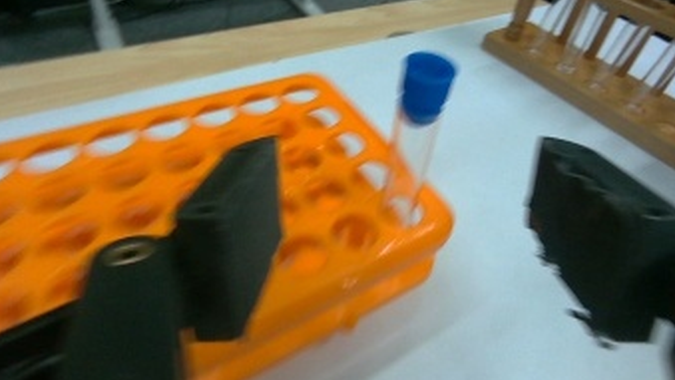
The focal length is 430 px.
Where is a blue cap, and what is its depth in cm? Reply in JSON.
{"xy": [427, 84], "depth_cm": 12.6}
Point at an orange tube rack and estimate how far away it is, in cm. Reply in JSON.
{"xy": [94, 191], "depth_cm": 16.4}
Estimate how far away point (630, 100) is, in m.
0.331
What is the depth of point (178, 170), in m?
0.179
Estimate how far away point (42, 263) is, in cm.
14.0
